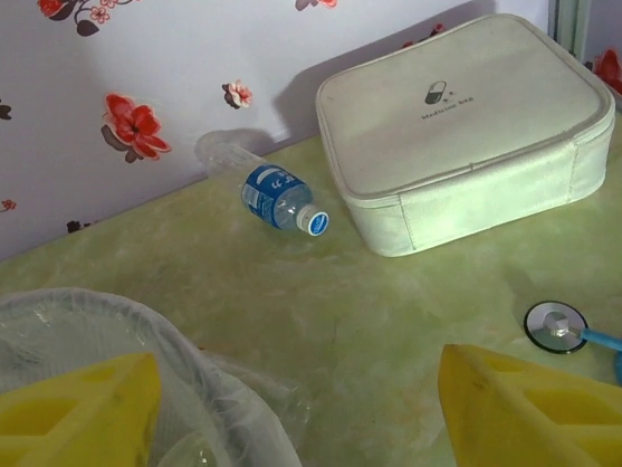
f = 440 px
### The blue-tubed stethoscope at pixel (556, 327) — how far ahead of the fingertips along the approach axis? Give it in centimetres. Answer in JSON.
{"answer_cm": 20.8}

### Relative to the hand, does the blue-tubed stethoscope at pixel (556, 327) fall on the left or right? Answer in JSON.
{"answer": "right"}

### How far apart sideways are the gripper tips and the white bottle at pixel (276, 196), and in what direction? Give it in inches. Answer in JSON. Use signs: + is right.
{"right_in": -0.7}

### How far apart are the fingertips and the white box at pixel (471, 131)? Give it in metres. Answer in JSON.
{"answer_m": 0.369}

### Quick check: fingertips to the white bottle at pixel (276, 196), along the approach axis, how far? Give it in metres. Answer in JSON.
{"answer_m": 0.382}

